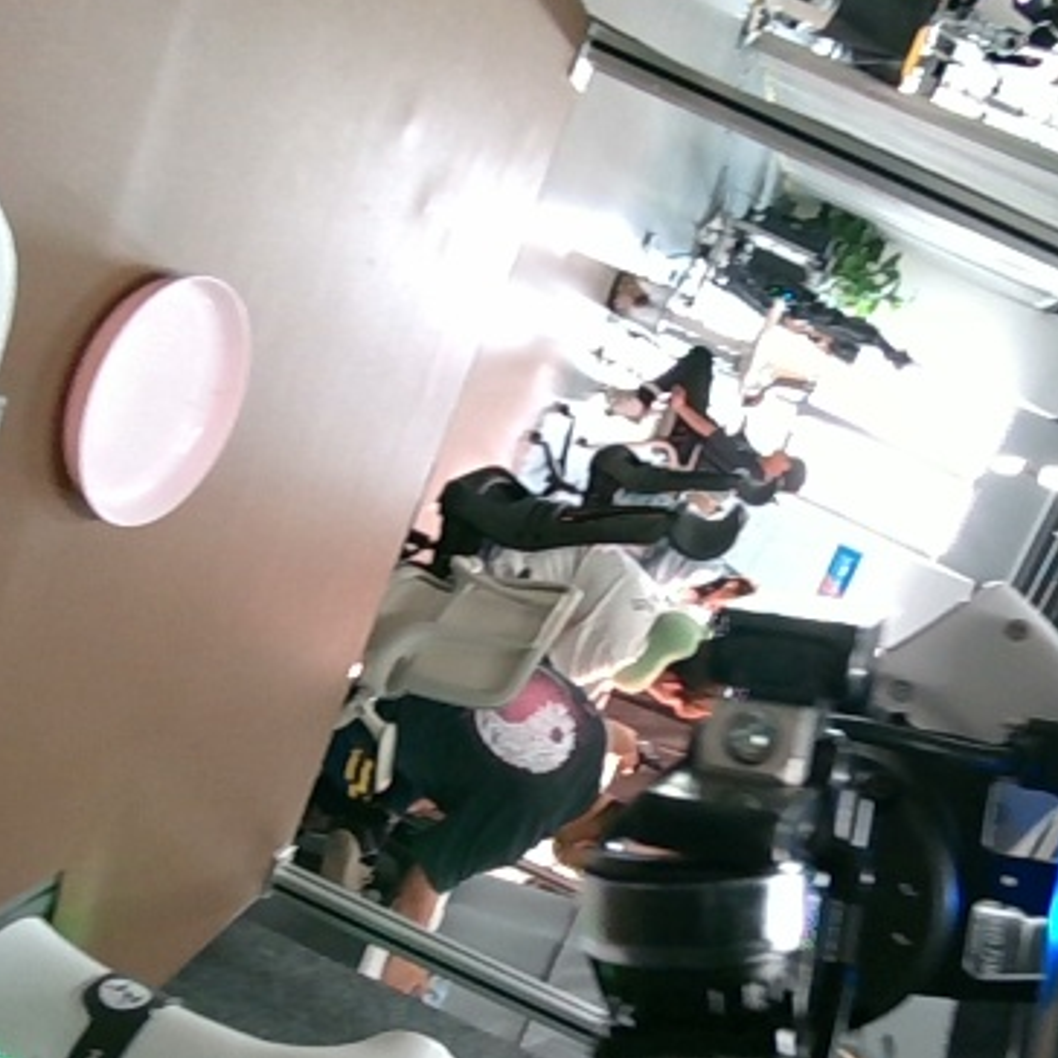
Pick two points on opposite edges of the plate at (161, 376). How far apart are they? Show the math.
True size ≈ 18.2 cm
Edges: (114, 520), (195, 277)
Apparent size = sqrt((195 - 114)^2 + (520 - 277)^2) = 256 px
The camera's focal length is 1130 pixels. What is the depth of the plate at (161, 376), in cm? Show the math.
Depth = focal length * true size / apparent size = 1130 * 18.2 / 256 = 80.3 cm
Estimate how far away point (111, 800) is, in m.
1.022
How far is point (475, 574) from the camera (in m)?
2.672
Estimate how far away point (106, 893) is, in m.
1.096
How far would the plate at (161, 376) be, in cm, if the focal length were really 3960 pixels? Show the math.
Depth = focal length * true size / apparent size = 3960 * 18.2 / 256 = 281.5 cm
